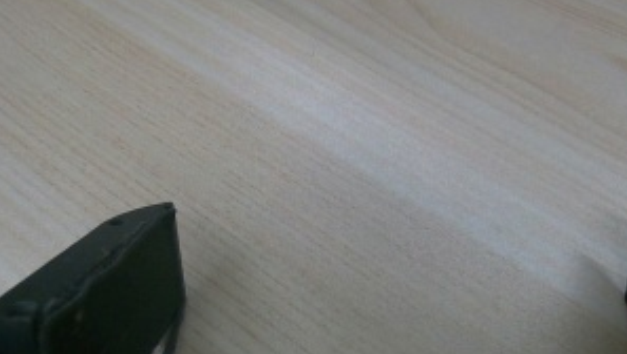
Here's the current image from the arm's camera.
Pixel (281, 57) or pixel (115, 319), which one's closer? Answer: Pixel (115, 319).
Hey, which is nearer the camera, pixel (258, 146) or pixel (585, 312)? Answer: Pixel (585, 312).
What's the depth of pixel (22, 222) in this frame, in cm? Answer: Around 11.3 cm.
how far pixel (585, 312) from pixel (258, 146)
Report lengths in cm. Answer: Around 8.4 cm.
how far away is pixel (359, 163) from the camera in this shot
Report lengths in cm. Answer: Around 11.2 cm.
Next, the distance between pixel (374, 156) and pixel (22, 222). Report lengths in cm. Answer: Around 8.3 cm.
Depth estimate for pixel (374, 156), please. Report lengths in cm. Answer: Around 11.2 cm.
